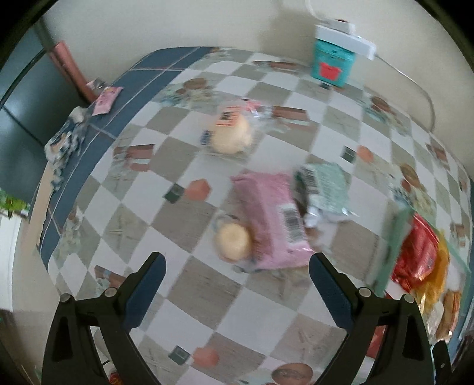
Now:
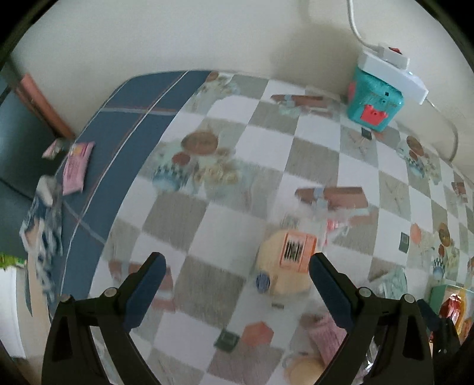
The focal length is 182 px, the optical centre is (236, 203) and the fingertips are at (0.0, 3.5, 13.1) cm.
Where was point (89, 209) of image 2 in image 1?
[110, 123]
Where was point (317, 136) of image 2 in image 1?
[276, 82]
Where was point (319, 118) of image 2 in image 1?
[285, 74]
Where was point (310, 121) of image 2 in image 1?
[276, 75]
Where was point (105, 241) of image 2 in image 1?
[116, 137]
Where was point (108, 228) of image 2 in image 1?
[120, 130]
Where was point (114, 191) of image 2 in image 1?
[132, 110]
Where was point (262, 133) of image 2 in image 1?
[237, 79]
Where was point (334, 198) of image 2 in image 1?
[277, 112]
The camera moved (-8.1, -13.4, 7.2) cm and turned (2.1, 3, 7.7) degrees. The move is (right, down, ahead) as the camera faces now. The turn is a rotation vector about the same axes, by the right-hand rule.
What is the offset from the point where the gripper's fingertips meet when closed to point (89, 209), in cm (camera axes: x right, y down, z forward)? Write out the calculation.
Match in image 1: (110, 123)
Lens distortion: too large to triangulate
Depth by eye ≈ 21.4 cm
Right of the camera ≈ -22.7 cm
Down from the camera ≈ 0.8 cm
Offset = (right, down, depth) − fingertips = (-22.7, 0.8, 21.4) − (0.0, 3.5, 13.1) = (-22.7, -2.7, 8.3) cm
Would closing now pinch that exact spot? no
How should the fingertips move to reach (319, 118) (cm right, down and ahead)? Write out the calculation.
Match in image 1: (285, 74)
Lens distortion: too large to triangulate
Depth by eye ≈ 23.6 cm
Right of the camera ≈ 12.8 cm
Down from the camera ≈ -13.0 cm
Offset = (right, down, depth) − fingertips = (12.8, -13.0, 23.6) − (0.0, 3.5, 13.1) = (12.8, -16.5, 10.5) cm
Would closing now pinch that exact spot? no
